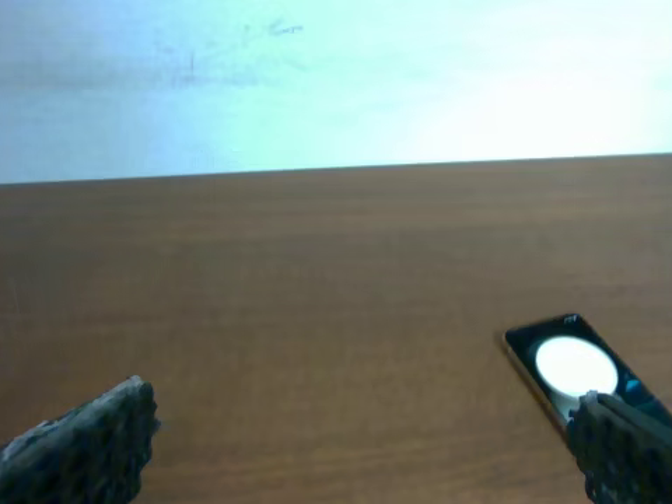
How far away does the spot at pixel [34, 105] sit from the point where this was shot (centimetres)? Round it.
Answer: 57 centimetres from the camera.
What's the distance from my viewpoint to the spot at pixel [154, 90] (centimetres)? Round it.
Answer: It's roughly 56 centimetres from the lens.
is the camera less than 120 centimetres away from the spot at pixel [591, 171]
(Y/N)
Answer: Y
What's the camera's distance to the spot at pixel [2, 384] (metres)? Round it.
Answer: That's 0.36 metres.
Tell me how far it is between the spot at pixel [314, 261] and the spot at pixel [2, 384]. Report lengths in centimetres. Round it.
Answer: I'd say 26 centimetres.
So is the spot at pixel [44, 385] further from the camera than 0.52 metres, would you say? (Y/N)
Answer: N
